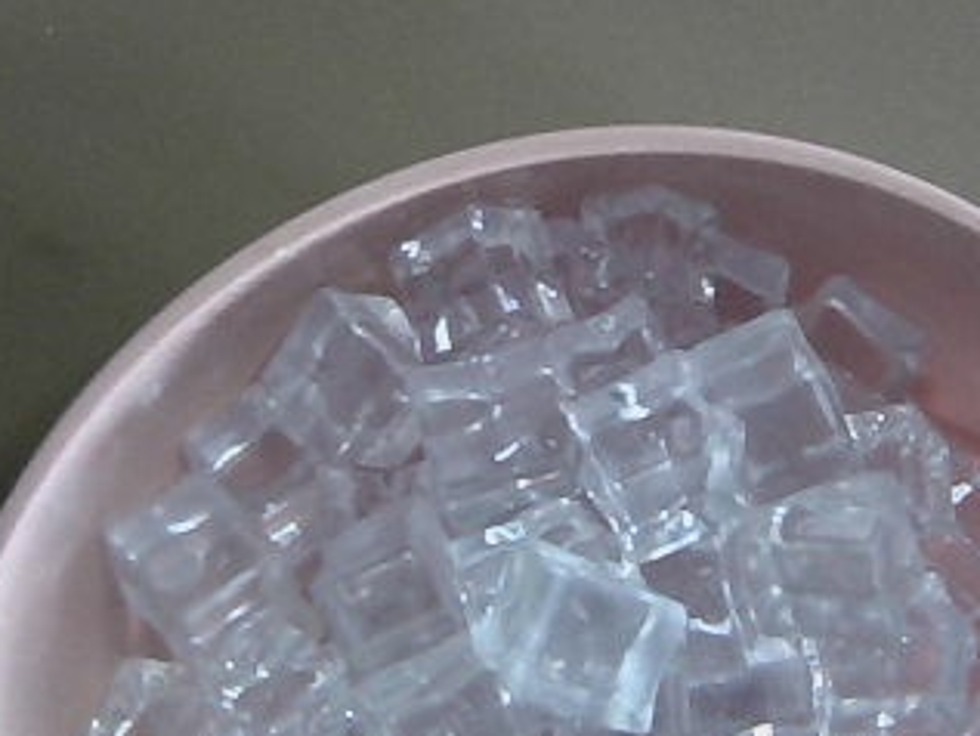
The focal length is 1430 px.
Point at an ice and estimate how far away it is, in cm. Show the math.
Pixel: (576, 638)
Opposite edges: (491, 605), (662, 676)
Span in pixels = sqrt((662 - 491)^2 + (676 - 605)^2) = 185 px
Real span: about 2.8 cm
Distance = focal length * real span / span in pixels = 1430 * 2.8 / 185 = 21.6 cm
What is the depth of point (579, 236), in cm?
24.8
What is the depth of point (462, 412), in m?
0.239
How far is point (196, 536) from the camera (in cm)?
24.5
